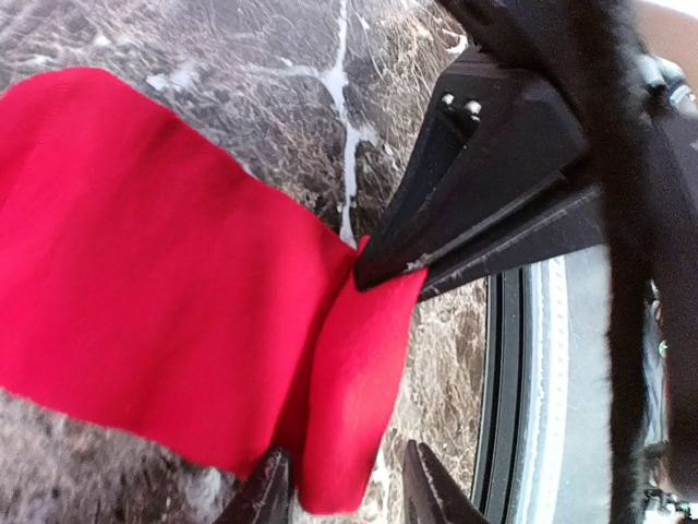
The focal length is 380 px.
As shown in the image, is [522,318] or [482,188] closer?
[482,188]

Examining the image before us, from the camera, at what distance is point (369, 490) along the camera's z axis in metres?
0.12

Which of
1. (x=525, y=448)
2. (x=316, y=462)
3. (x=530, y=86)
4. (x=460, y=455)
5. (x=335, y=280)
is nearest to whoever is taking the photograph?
(x=530, y=86)

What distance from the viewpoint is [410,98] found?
17.9cm

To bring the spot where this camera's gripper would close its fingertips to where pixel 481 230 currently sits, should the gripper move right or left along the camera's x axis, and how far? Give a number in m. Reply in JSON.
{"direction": "right", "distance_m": 0.034}

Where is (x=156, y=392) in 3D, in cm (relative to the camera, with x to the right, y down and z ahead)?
(-4.5, 3.2, 8.1)

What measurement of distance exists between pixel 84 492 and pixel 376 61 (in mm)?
205

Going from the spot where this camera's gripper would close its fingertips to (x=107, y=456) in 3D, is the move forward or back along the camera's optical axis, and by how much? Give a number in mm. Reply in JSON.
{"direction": "back", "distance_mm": 19}

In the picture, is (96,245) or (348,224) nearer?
(96,245)

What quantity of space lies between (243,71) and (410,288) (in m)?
0.09

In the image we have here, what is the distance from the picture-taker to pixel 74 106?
0.244 feet

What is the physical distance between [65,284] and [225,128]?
68 mm

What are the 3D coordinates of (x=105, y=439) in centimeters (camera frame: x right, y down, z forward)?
(-5.8, 4.3, 7.2)

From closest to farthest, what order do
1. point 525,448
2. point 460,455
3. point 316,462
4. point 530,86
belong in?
point 530,86
point 316,462
point 460,455
point 525,448

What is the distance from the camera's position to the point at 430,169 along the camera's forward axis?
0.11m

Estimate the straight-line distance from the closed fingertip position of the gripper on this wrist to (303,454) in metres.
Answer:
0.01

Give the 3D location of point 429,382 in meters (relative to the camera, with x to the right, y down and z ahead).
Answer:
(0.037, 0.049, 0.147)

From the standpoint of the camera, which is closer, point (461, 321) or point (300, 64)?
point (300, 64)

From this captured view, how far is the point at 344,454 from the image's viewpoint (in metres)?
0.09

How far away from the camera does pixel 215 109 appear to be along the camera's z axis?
109mm

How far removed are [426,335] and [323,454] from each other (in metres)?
0.08

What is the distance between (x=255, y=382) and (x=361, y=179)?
87 mm

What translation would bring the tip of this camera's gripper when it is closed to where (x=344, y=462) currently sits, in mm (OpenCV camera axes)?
(-1, 1, 0)

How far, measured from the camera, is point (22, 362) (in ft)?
0.20

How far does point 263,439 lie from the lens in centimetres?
9.1

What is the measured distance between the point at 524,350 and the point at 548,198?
0.529ft

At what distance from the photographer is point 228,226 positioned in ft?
0.33
